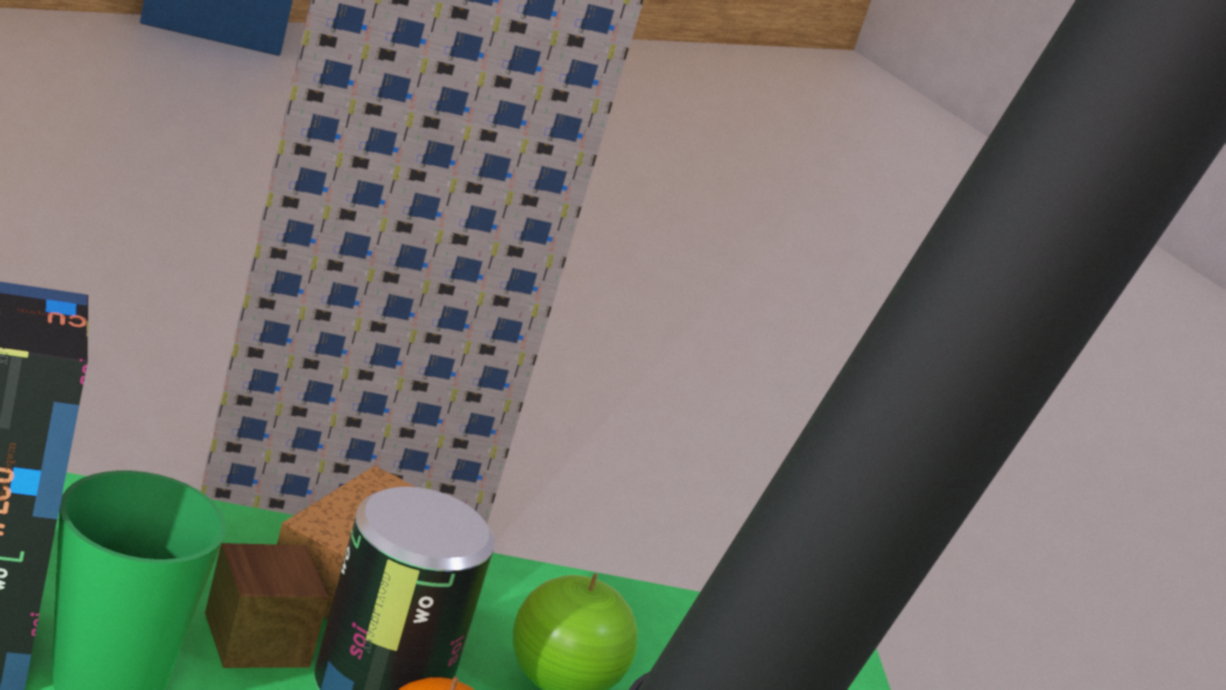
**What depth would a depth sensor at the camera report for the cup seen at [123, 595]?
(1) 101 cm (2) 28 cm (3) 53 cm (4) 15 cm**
(1)

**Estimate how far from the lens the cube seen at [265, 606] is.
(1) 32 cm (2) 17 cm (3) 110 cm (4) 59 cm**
(3)

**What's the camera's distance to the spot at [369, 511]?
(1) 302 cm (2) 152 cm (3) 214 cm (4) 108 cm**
(4)

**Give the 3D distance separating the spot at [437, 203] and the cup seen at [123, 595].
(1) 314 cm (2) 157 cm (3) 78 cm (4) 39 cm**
(2)

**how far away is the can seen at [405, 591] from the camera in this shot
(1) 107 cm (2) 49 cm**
(1)

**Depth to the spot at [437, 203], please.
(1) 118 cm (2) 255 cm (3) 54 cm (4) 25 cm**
(2)

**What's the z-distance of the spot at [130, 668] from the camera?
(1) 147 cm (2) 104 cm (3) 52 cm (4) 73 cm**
(2)

